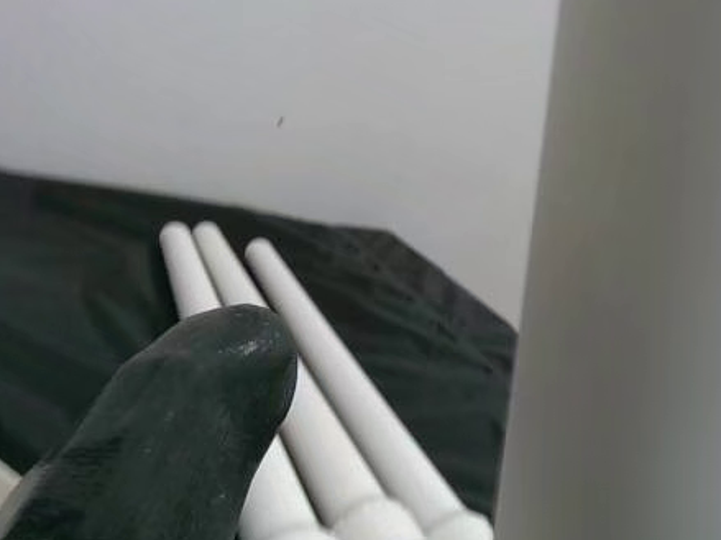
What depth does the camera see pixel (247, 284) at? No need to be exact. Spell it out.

Twenty-three inches.

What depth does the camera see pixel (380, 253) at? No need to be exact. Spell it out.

Thirty-five inches.

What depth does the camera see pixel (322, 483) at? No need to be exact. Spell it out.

Fifteen inches.

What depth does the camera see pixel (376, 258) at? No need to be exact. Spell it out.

Thirty-four inches.

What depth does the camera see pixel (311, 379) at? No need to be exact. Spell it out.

Nineteen inches.

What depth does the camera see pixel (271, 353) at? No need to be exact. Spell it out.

Three inches.

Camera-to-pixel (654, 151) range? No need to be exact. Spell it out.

Three inches.

